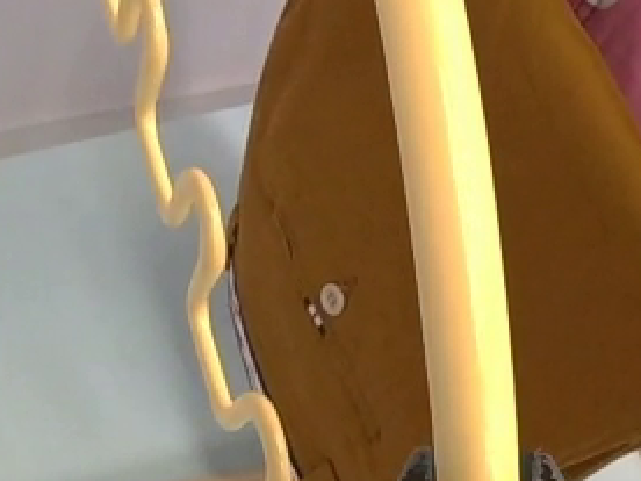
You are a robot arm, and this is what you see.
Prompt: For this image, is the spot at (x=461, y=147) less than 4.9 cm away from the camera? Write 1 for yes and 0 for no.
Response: 0

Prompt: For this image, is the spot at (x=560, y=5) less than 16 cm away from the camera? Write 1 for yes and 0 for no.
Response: 0

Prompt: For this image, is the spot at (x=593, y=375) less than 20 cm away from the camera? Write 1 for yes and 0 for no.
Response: 0

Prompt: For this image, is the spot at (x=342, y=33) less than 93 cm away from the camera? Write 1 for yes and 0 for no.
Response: 1

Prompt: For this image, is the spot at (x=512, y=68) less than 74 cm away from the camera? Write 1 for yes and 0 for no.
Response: 1

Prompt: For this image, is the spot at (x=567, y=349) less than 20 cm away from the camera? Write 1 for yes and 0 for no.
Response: 0

